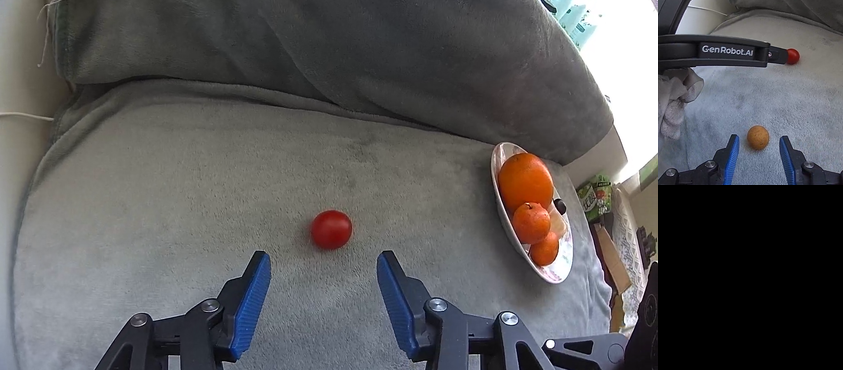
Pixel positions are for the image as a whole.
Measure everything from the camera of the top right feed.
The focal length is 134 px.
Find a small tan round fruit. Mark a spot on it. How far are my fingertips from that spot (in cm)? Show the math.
Where the fingertips would meet: pixel (758, 142), depth ≈ 12.9 cm
Small tan round fruit: pixel (758, 137), depth ≈ 14.2 cm
Forward = object depth - fingertip depth = 14.2 - 12.9 = 1.3 cm
Right of the fingertips ≈ -0.1 cm
Down from the fingertips ≈ -0.2 cm
Distance = sqrt(forward^2 + right^2 + down^2) = sqrt(1.3^2 + (-0.1)^2 + (-0.2)^2) = 1.3 cm
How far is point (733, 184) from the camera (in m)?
0.140
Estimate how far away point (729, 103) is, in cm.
19.7
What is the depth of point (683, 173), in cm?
6.9
